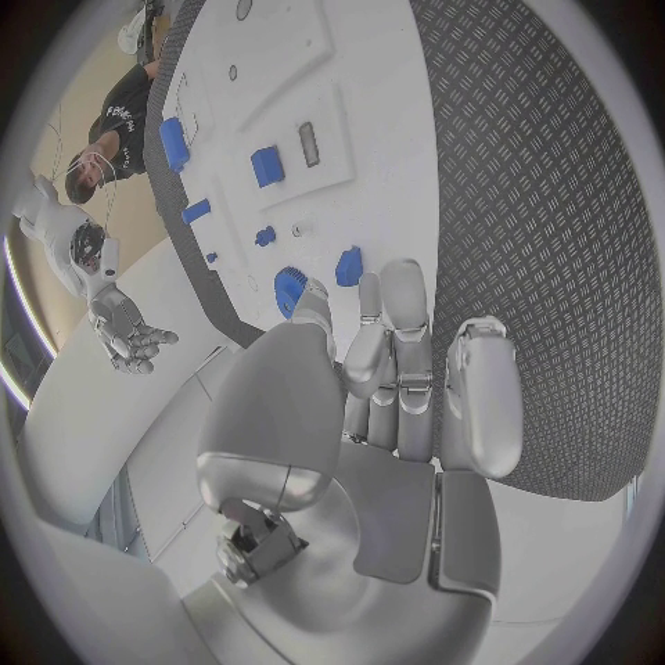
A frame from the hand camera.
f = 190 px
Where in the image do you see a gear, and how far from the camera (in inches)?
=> x=288, y=290, 7.1 inches
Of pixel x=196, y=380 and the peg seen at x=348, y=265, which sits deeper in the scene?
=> Pixel x=196, y=380
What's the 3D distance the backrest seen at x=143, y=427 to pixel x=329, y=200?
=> Not visible
